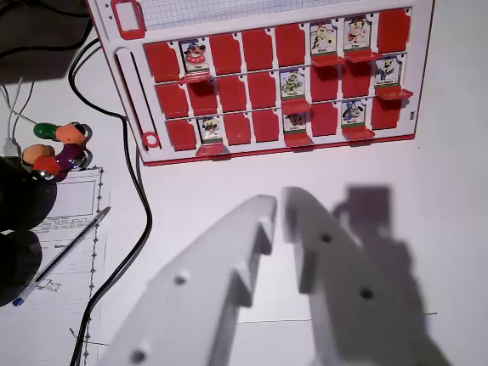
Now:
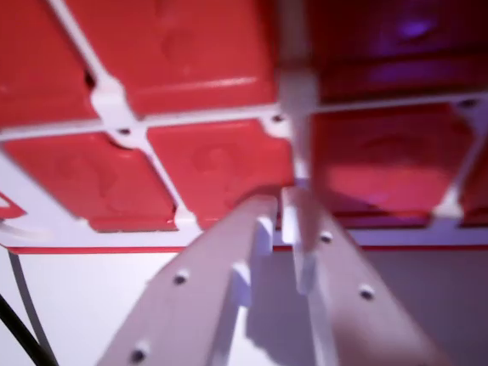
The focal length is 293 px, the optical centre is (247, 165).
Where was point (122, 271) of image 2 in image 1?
[175, 171]
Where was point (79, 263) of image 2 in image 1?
[161, 170]
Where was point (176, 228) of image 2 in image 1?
[194, 149]
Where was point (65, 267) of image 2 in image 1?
[156, 171]
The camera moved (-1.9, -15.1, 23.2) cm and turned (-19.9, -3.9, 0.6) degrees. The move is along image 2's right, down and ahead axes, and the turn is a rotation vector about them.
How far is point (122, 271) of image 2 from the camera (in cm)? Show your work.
In image 1: (175, 171)
Lens distortion: small
Without the rotation = (175, 171) rotated by (19.9, 3.9, -0.6) degrees = (192, 67)
Shift in y = 67 − 271 = -204 px
Pixels from centre = 67 − 165 = -98 px
Depth = (focal length × move down − pixels from centre × move ahead) ÷ shift = (293 × (-15.1) − (-98) × 23.2) ÷ (-204) = (-4424.3 − (-2273.6)) ÷ (-204) = -2150.7 ÷ (-204) = 10.5 cm
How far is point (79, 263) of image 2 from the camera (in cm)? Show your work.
In image 1: (161, 170)
Lens distortion: small
Without the rotation = (161, 170) rotated by (19.9, 3.9, -0.6) degrees = (178, 66)
Shift in y = 66 − 263 = -197 px
Pixels from centre = 66 − 165 = -99 px
Depth = (focal length × move down − pixels from centre × move ahead) ÷ shift = (293 × (-15.1) − (-99) × 23.2) ÷ (-197) = (-4424.3 − (-2296.8)) ÷ (-197) = -2127.5 ÷ (-197) = 10.8 cm
